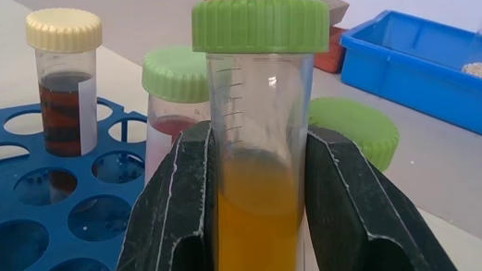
(1) Estimate the cap located at x=55, y=30's real width, not how big it looks in the image. Round it.
Solution: Approximately 0.03 m
(2) Please tell me the depth of the cap located at x=55, y=30 as seen from the camera. Round it.
Solution: Approximately 0.17 m
(3) Tell me how far into the scene the test tube located at x=261, y=43 sits, measured from the camera. Round it.
Solution: Approximately 0.07 m
